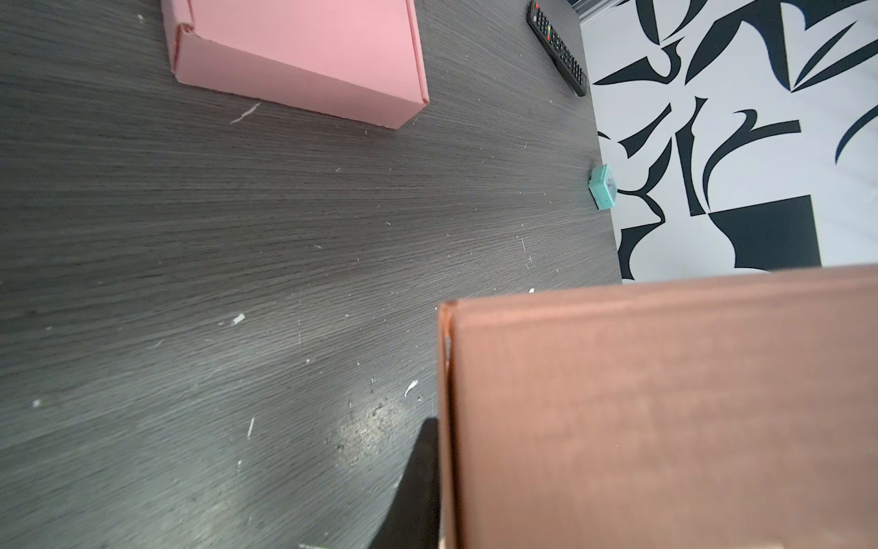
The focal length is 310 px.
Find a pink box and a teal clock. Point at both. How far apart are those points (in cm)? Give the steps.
Pink box: pixel (303, 52), depth ≈ 17.6 cm
Teal clock: pixel (603, 186), depth ≈ 57.5 cm
Offset across the image ≈ 37.2 cm
Depth offset = 57.5 - 17.6 = 39.9 cm
Total distance = sqrt(offset across the image^2 + depth offset^2) = sqrt(37.2^2 + 39.9^2) = 54.6 cm
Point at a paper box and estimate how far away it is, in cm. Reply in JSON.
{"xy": [664, 413], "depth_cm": 5.5}
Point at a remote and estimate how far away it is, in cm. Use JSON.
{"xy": [557, 45], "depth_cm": 51.5}
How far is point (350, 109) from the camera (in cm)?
22.6
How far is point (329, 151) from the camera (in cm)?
22.5
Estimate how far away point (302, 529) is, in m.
0.186
